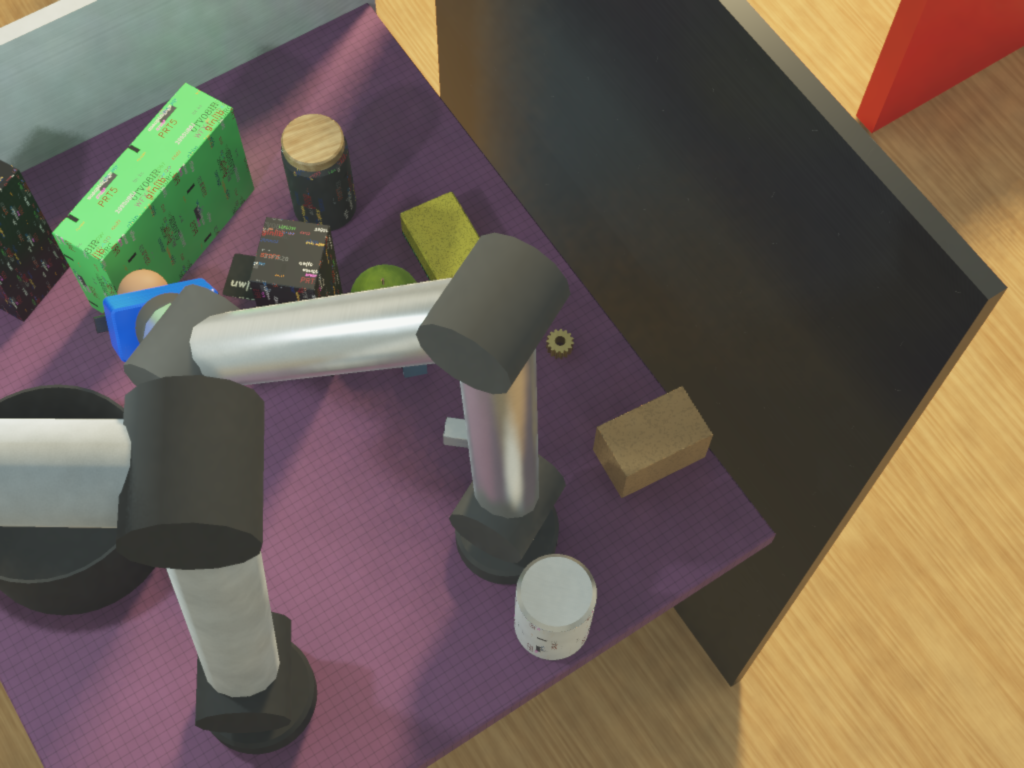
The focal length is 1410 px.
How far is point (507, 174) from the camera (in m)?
1.93
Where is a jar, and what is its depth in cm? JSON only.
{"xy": [318, 171], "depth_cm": 147.1}
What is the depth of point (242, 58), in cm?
166.7
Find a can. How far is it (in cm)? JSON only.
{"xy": [554, 606], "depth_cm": 128.3}
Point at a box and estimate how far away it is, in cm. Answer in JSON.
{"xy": [159, 198], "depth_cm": 142.1}
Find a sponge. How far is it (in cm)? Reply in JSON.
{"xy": [439, 235], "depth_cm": 153.2}
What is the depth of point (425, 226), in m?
1.54
